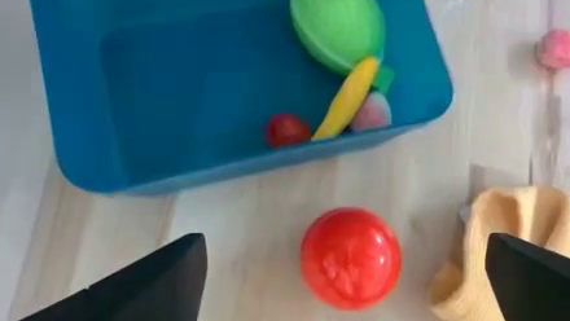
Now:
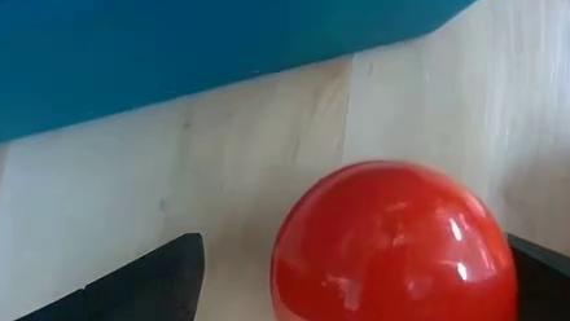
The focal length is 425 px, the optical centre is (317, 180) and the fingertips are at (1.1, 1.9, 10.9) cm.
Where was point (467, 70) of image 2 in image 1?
[398, 162]
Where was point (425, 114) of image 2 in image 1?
[375, 183]
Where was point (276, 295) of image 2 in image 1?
[303, 263]
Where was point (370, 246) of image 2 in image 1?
[341, 248]
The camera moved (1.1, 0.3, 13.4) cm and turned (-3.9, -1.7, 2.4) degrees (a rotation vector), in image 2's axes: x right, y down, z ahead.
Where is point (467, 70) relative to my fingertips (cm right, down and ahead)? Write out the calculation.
In image 1: (398, 162)
Lens distortion: small
Without the rotation = (398, 162) rotated by (3.9, 1.7, -2.4) degrees = (410, 129)
Parallax in y = 129 − 70 = 59 px
Pixels from centre = 129 − 180 = -51 px
Depth = (focal length × move down − pixels from centre × move ahead) ÷ parallax = (425 × 0.3 − (-51) × 13.4) ÷ 59 = (127.5 − (-683.4)) ÷ 59 = 810.9 ÷ 59 = 13.7 cm
Right of the camera = (x − centre x) × depth ÷ focal length = (467 − 317) × 13.7 ÷ 425 = 4.8 cm
Down from the camera = (y − centre y) × depth ÷ focal length = (70 − 180) × 13.7 ÷ 425 = -3.5 cm
From the fingertips = (right, down, depth) − fingertips = (4.8, -3.5, 13.7) − (1.1, 1.9, 10.9) = (3.7, -5.4, 2.8) cm
Between the fingers? no
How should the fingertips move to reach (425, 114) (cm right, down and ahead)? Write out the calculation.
In image 1: (375, 183)
Lens distortion: small
Without the rotation = (375, 183) rotated by (3.9, 1.7, -2.4) degrees = (388, 151)
Parallax in x = 388 − 425 = -37 px
Pixels from centre = 388 − 317 = 71 px
Depth = (focal length × move right − pixels from centre × move ahead) ÷ parallax = (425 × 1.1 − 71 × 13.4) ÷ (-37) = (467.5 − 951.4) ÷ (-37) = -483.9 ÷ (-37) = 13.1 cm
Right of the camera = (x − centre x) × depth ÷ focal length = (425 − 317) × 13.1 ÷ 425 = 3.3 cm
Down from the camera = (y − centre y) × depth ÷ focal length = (114 − 180) × 13.1 ÷ 425 = -2.0 cm
From the fingertips = (right, down, depth) − fingertips = (3.3, -2.0, 13.1) − (1.1, 1.9, 10.9) = (2.2, -3.9, 2.2) cm
Between the fingers? no
